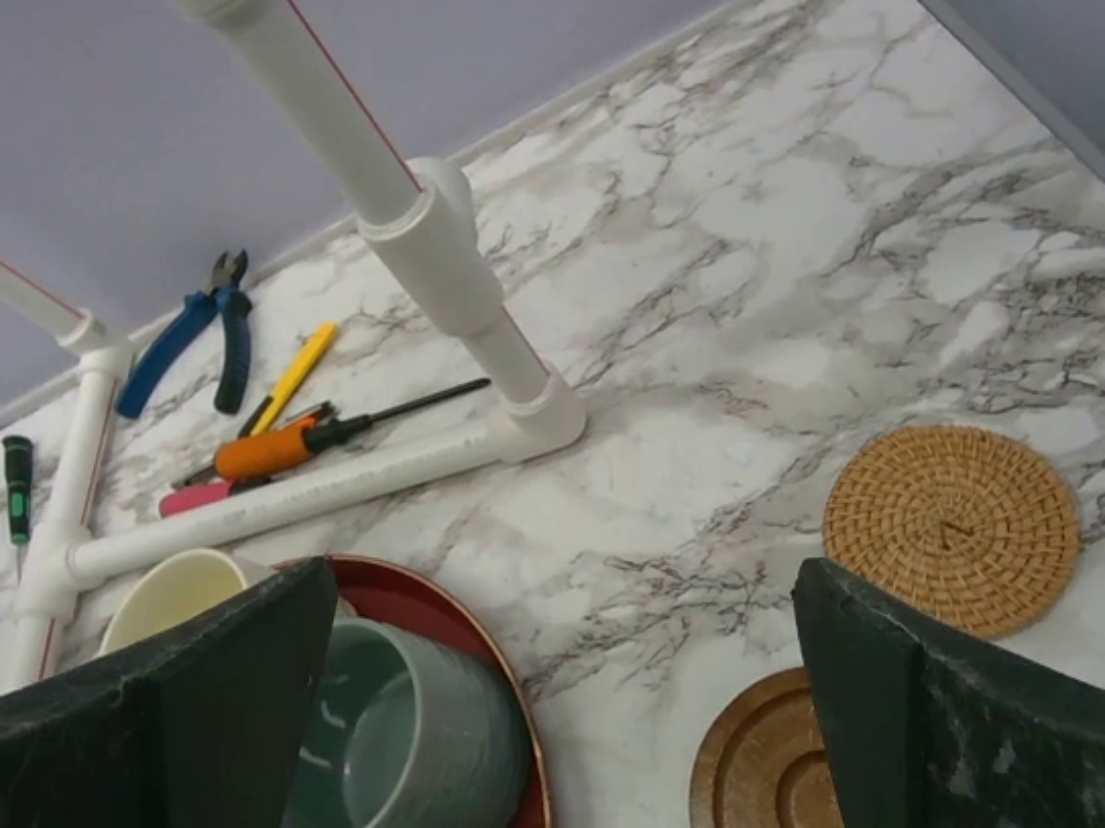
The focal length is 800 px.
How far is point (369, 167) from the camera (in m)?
0.268
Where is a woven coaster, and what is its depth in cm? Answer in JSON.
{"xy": [951, 527], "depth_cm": 33.7}
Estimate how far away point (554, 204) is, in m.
0.530
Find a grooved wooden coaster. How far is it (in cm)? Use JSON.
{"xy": [788, 816], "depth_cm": 31.2}
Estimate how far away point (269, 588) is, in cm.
12.8
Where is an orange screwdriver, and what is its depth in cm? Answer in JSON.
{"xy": [269, 450], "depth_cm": 49.3}
